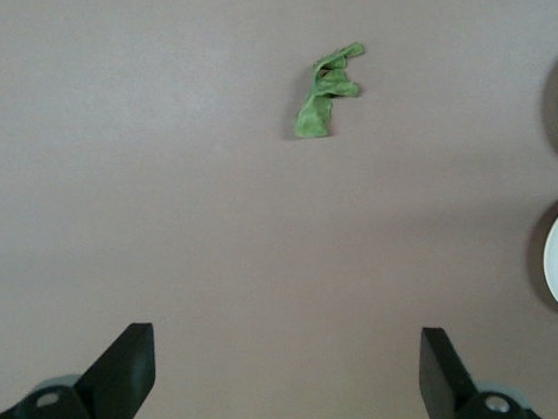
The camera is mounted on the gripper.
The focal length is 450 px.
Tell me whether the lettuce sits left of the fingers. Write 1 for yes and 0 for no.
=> 0
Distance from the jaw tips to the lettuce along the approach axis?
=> 0.422 meters
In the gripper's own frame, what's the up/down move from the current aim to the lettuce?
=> 0.138 meters up
